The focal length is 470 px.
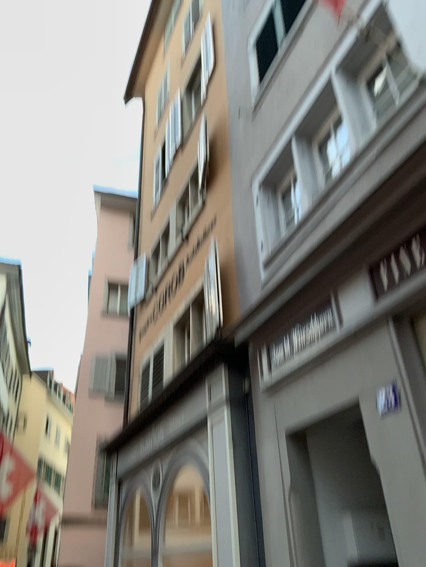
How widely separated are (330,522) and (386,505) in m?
1.25

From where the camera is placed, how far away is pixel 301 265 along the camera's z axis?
3.61 meters

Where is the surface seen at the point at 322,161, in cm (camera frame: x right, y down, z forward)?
(108, -115, 466)

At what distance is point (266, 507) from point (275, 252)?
240 cm

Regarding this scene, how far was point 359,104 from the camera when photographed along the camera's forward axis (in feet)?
13.4

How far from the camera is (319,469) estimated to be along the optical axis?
4160 mm

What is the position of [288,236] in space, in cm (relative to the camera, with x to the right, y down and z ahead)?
(73, -39, 452)

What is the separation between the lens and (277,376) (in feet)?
14.3

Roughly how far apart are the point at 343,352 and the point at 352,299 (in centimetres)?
41

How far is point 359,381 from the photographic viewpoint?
333cm

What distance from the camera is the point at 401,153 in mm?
3119

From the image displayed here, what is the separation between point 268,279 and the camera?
4.67m

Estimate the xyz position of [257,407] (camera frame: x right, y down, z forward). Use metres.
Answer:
(0.45, 1.30, 4.72)

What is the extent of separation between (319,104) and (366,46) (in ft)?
2.18

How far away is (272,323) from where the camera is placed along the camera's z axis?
14.5 ft

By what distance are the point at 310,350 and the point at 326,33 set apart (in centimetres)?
291

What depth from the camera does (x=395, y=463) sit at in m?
2.89

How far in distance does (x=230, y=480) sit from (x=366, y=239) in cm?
279
